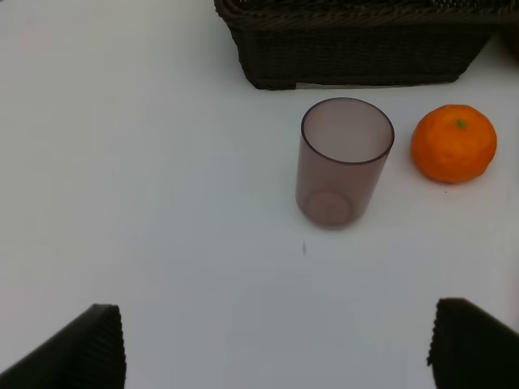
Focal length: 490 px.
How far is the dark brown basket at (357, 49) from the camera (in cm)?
47.4
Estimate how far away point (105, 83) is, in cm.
53.5
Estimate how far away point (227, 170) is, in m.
0.47
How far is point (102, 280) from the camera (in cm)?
40.4
